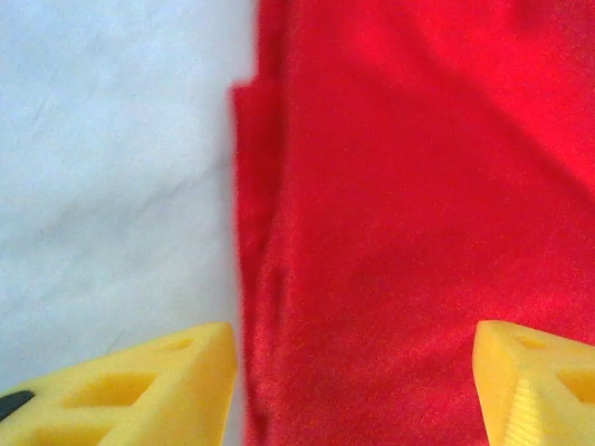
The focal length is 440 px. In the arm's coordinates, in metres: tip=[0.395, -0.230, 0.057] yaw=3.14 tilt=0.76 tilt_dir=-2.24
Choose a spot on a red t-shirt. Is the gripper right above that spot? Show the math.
Red t-shirt: pixel (474, 114)
Spot straight below the gripper: (299, 321)
Gap right in the image ≈ 0.061 m
Gap up in the image ≈ 0.063 m
Image right, in the arm's axes = (cos(yaw), sin(yaw)) = (cos(3.14), sin(3.14)) = (-1.000, 0.002)
Image up, in the arm's axes = (-sin(yaw), cos(yaw)) = (-0.002, -1.000)
Move = gap right * image right + gap up * image up = 0.061 * (-1.000, 0.002) + 0.063 * (-0.002, -1.000) = (-0.061, -0.063) m
Target = tip + move = (0.395, -0.230) + (-0.061, -0.063) = (0.334, -0.293) m
Distance to move = sqrt((-0.061)^2 + (-0.063)^2) = 0.088 m
Lined up (within 0.02 m)? 0.088 >= 0.02, so no
